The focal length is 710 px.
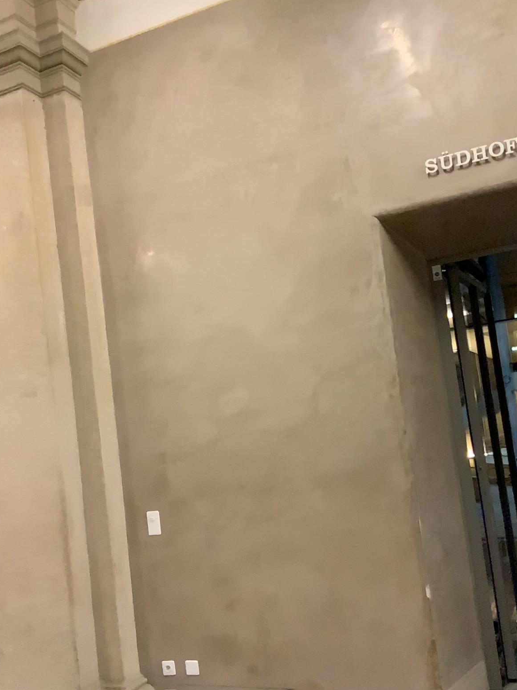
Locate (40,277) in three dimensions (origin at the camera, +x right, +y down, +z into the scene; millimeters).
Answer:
(-1363, -415, 4400)

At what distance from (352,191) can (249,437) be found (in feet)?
4.96

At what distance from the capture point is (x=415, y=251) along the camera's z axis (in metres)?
4.15

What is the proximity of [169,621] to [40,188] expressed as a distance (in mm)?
2798

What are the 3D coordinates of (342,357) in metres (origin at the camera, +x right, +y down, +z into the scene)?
(0.46, 0.07, 3.91)

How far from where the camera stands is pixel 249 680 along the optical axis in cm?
402

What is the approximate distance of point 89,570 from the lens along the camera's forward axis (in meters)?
4.19

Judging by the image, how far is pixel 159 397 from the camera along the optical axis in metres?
4.35

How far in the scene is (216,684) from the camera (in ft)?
13.4

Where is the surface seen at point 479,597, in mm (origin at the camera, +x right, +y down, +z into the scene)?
(1311, 1503, 4185)

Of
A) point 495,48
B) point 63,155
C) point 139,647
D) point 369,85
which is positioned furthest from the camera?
point 63,155

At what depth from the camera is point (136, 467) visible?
4364 millimetres

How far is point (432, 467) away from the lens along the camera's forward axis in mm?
3993

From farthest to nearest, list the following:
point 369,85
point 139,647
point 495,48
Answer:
point 139,647 > point 369,85 > point 495,48

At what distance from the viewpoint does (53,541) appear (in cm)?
418

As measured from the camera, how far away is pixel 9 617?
13.9 ft

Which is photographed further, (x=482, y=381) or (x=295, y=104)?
(x=482, y=381)

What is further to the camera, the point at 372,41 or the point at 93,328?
the point at 93,328

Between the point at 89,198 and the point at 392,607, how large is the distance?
3.07m

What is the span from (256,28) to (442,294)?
1.94 m

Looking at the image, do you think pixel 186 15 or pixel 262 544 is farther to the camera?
pixel 186 15

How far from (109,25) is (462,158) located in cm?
246

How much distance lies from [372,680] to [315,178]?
9.08 feet
